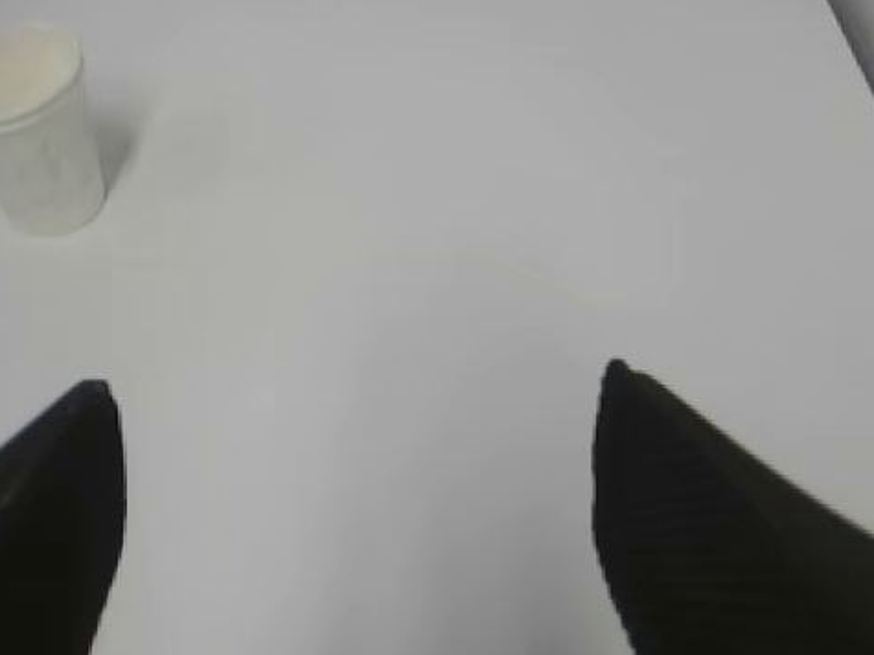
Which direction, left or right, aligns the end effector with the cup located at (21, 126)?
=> left
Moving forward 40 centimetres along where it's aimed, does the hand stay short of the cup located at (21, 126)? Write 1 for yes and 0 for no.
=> 0
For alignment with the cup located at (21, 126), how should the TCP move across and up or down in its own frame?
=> 15.2 centimetres to the left, 5.2 centimetres down
